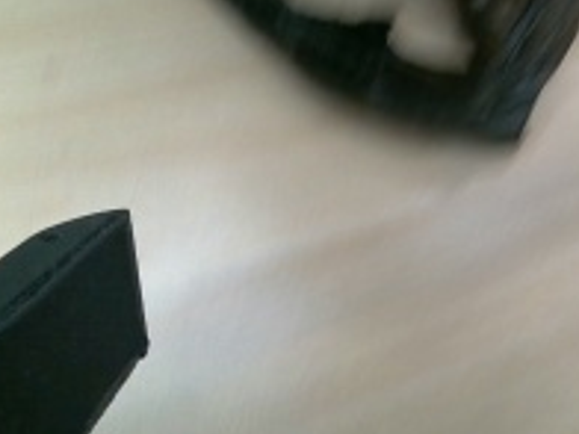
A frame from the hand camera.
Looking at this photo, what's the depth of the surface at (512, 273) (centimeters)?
17.4 cm.
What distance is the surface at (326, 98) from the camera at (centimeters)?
20.5 cm.
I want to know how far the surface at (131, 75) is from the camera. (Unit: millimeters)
212 mm.
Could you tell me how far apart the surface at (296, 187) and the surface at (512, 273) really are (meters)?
0.067 m.
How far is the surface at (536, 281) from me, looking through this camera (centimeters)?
17.2 cm.
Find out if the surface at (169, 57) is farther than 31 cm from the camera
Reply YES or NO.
NO.
